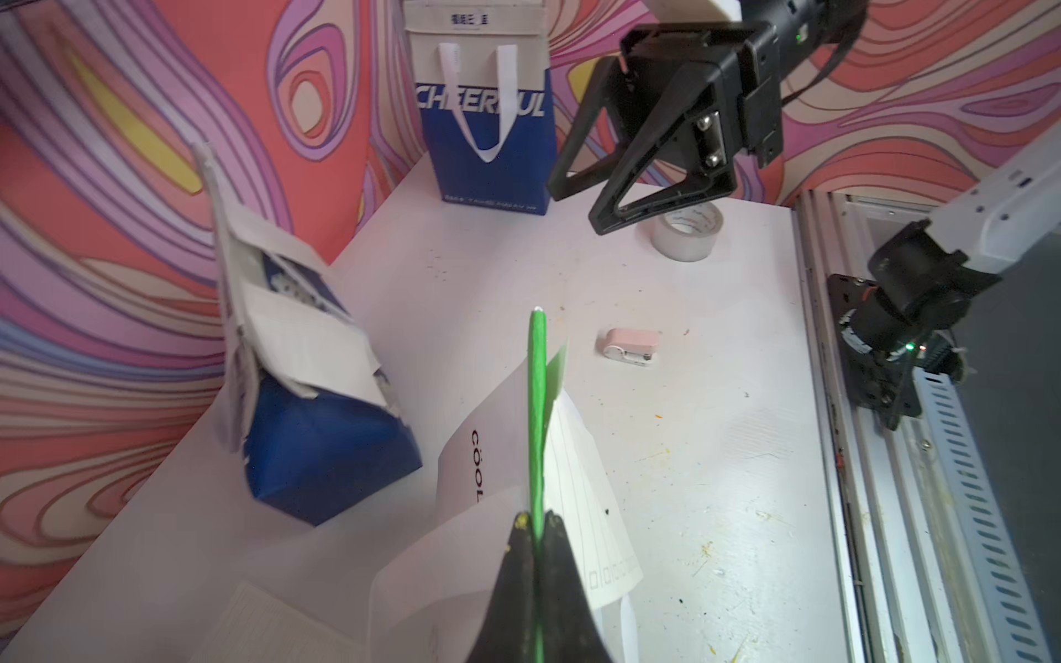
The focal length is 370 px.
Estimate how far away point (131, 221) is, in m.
0.377
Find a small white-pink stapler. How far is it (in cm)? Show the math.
Pixel: (631, 346)
Edge pixels: (604, 341), (656, 349)
Apparent span = √((656 - 604)² + (349 - 341)²) = 53 px
Physical span ≈ 6.3 cm
Depth = focal length × physical span / apparent span = 370 × 6.3 / 53 = 44.0 cm
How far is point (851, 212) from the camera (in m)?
0.626
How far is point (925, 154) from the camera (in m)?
0.578
